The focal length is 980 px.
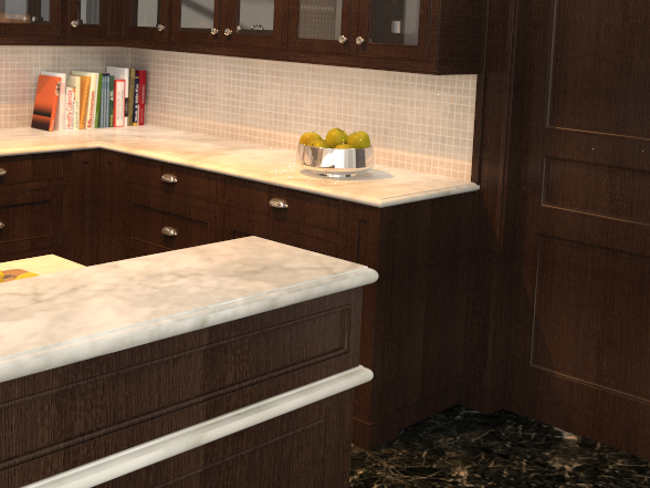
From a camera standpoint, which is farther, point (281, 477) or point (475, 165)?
point (475, 165)

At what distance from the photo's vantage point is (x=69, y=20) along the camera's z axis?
182 inches

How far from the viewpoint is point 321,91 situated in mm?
4376

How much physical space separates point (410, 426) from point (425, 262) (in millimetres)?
633

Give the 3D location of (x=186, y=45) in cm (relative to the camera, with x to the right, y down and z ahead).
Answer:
(-65, -93, 450)

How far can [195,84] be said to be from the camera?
4948mm

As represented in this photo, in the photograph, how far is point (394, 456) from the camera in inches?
142

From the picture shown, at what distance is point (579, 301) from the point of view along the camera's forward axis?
12.4 feet

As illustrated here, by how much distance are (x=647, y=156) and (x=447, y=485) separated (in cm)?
133

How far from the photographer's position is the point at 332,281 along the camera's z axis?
1.70 m

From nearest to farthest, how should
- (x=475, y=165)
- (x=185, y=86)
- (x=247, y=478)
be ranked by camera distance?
(x=247, y=478)
(x=475, y=165)
(x=185, y=86)

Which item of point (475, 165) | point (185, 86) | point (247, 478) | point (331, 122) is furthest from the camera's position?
point (185, 86)

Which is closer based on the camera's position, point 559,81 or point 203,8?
point 559,81

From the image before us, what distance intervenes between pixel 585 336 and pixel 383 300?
822 millimetres

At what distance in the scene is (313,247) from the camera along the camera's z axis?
3707mm

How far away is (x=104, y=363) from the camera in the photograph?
1.39 meters

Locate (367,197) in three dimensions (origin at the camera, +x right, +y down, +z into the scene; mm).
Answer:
(151, -166, 3477)

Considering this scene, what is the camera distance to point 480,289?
395cm

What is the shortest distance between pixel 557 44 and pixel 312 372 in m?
2.35

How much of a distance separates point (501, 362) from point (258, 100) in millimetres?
1674

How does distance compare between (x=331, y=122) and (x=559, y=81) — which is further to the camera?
(x=331, y=122)

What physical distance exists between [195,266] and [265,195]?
2126 mm

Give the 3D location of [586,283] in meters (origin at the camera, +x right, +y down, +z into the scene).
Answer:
(0.98, 0.14, 3.75)
